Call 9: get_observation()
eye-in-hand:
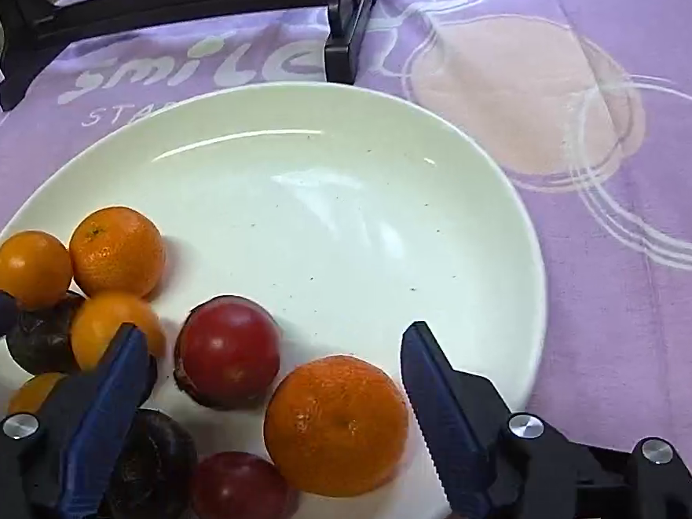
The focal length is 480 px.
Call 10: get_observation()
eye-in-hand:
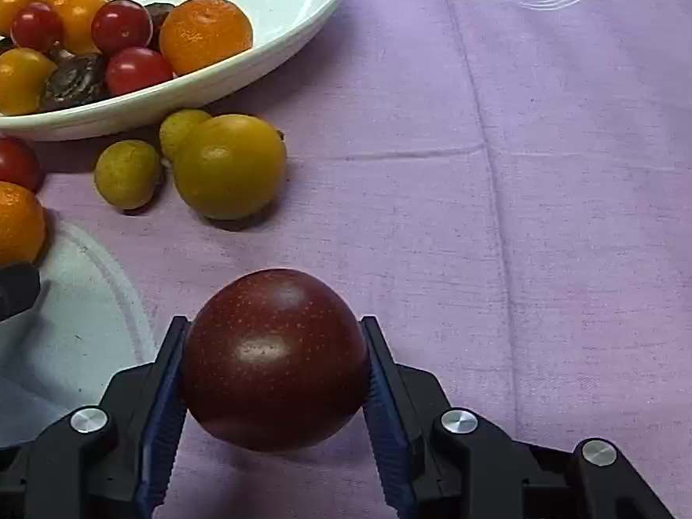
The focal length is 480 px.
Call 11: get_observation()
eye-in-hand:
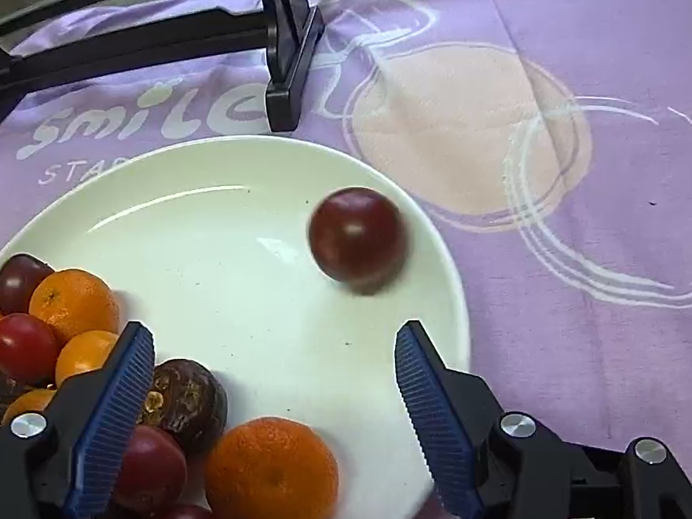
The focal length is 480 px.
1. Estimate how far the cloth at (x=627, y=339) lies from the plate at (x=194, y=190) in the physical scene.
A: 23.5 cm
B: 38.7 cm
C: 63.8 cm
A: 23.5 cm
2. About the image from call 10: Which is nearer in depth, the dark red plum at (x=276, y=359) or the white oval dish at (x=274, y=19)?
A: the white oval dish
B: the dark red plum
B: the dark red plum
